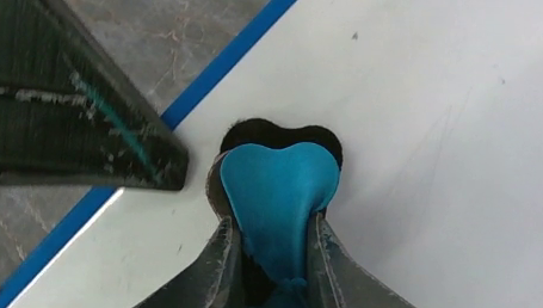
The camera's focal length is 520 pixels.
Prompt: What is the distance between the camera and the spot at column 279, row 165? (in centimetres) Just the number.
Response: 14.0

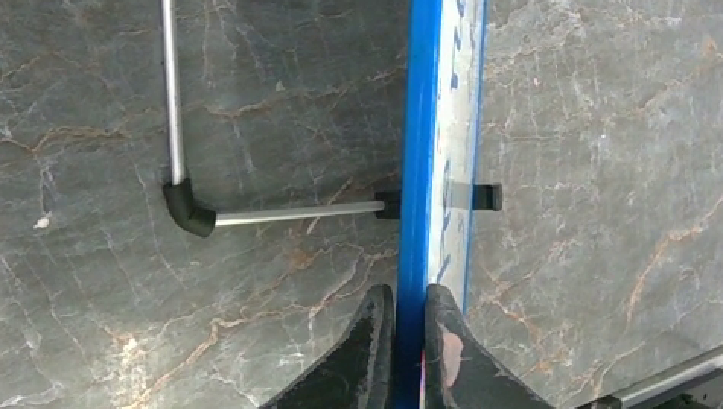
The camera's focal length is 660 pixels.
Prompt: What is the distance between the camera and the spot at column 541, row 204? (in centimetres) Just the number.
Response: 39.8

